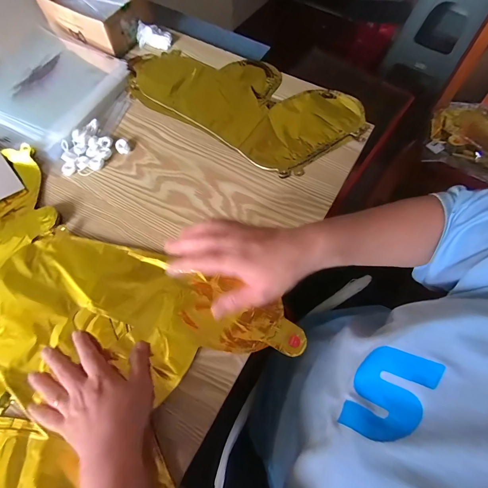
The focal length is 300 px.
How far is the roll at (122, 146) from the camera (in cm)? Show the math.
Edge pixels: (122, 137), (122, 154)
Actual size ≈ 2.7 cm
Apparent size = 154 − 137 = 17 px
Depth = focal length × actual size / apparent size = 300 × 2.7 / 17 = 47.6 cm
